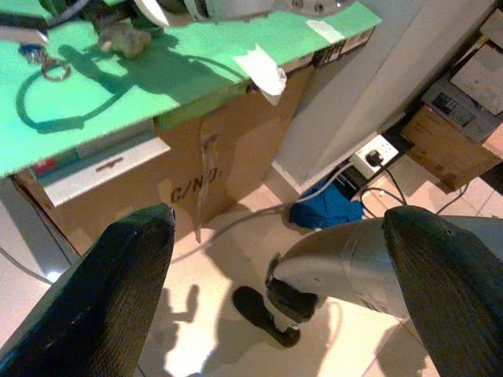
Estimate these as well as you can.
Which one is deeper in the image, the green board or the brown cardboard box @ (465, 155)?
The brown cardboard box.
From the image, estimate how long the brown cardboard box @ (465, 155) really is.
Roughly 287 millimetres.
